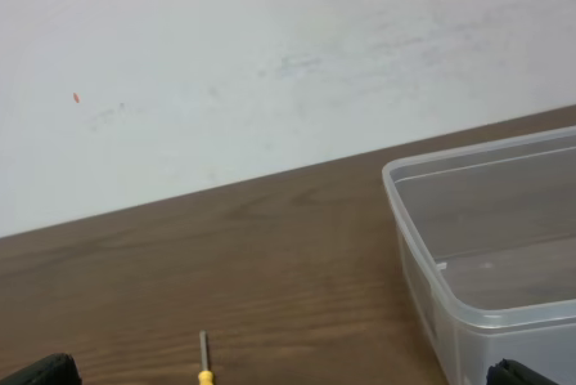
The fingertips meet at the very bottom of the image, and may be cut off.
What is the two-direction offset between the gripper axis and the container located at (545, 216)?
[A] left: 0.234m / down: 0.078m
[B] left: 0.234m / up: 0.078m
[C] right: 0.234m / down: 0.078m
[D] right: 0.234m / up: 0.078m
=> C
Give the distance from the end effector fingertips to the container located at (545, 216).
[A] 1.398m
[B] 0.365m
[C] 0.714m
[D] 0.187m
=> B
